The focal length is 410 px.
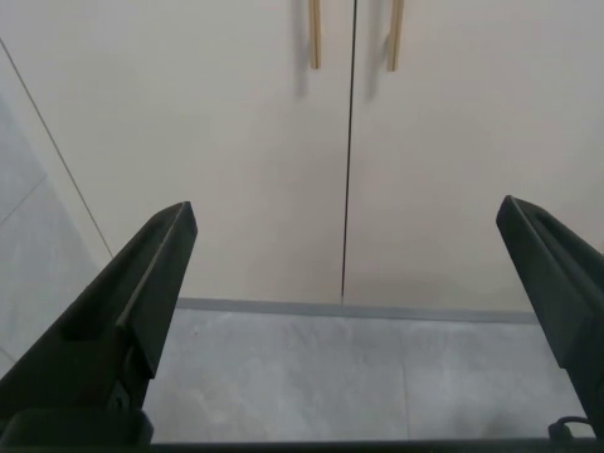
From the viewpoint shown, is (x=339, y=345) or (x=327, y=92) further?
(x=339, y=345)

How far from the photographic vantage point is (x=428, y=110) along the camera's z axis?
0.481m

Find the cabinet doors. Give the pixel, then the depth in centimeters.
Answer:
(357, 139), 51.6 centimeters

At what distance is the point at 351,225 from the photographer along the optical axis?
617mm

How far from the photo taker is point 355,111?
1.613ft

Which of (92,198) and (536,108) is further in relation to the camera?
(92,198)

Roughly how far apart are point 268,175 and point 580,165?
406mm

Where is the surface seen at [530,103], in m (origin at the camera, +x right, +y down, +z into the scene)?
(0.262, -0.141, 0.463)

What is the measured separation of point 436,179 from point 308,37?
24.5 cm

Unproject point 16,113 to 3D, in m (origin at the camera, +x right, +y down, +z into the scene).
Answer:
(-0.369, -0.146, 0.542)

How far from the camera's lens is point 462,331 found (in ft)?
2.665

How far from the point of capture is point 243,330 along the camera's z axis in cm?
84.5

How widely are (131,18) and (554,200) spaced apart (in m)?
0.569

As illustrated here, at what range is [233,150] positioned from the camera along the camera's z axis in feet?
1.789

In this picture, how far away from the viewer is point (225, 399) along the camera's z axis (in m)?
0.742

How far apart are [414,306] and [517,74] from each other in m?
0.428

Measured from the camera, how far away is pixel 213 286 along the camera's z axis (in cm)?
74.2

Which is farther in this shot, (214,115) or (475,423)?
(475,423)
